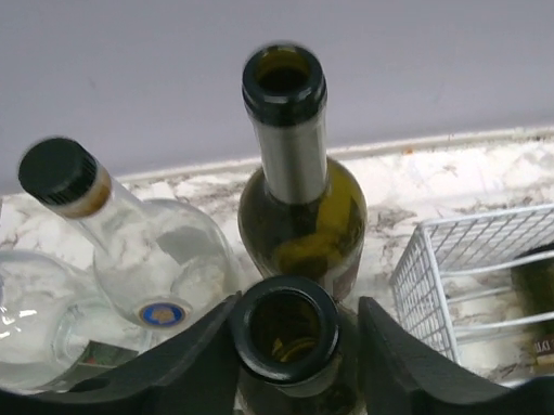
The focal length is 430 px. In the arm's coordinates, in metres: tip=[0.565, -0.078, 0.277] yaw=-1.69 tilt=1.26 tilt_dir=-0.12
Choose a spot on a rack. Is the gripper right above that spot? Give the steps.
Rack: pixel (454, 263)
Going straight down, the gripper lands at: (301, 306)
Error right in the image: about 0.139 m
Error up in the image: about 0.108 m
Image right, in the arm's axes = (cos(yaw), sin(yaw)) = (cos(-1.69), sin(-1.69)) = (-0.119, -0.993)
Image up, in the arm's axes = (-sin(yaw), cos(yaw)) = (0.993, -0.119)
Move = error right * image right + error up * image up = 0.139 * (-0.119, -0.993) + 0.108 * (0.993, -0.119) = (0.091, -0.151) m
Goal = tip + move = (0.565, -0.078) + (0.091, -0.151) = (0.656, -0.229) m
Distance to move = sqrt(0.091^2 + (-0.151)^2) = 0.176 m
Lined up (within 0.02 m)? 0.176 >= 0.02, so no
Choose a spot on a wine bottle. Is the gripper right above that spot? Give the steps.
Wine bottle: pixel (163, 260)
Going straight down, the gripper lands at: (301, 306)
Error right in the image: about -0.086 m
Error up in the image: about 0.050 m
Image right, in the arm's axes = (cos(yaw), sin(yaw)) = (cos(-1.69), sin(-1.69)) = (-0.119, -0.993)
Image up, in the arm's axes = (-sin(yaw), cos(yaw)) = (0.993, -0.119)
Move = error right * image right + error up * image up = -0.086 * (-0.119, -0.993) + 0.050 * (0.993, -0.119) = (0.060, 0.079) m
Goal = tip + move = (0.565, -0.078) + (0.060, 0.079) = (0.625, 0.001) m
Distance to move = sqrt(0.060^2 + 0.079^2) = 0.099 m
Lined up (within 0.02 m)? 0.099 >= 0.02, so no
